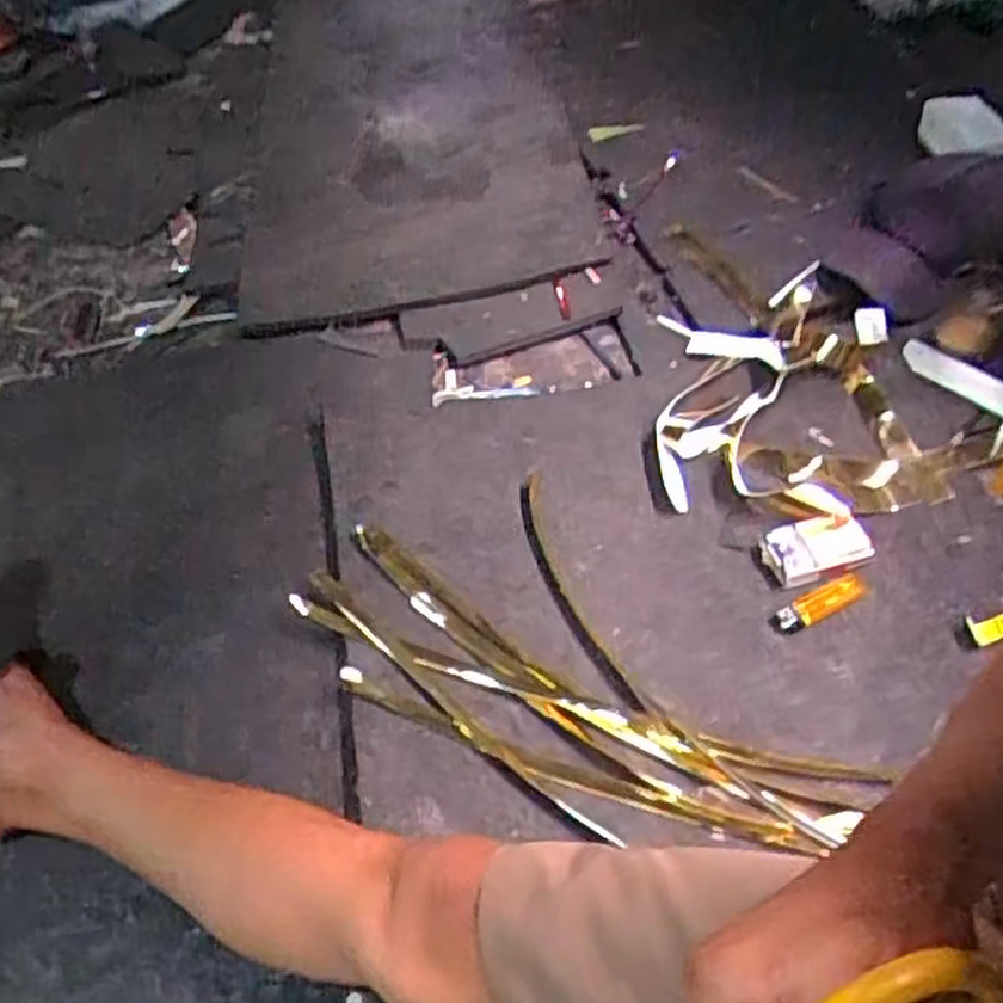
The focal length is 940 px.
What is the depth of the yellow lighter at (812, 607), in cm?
82.2
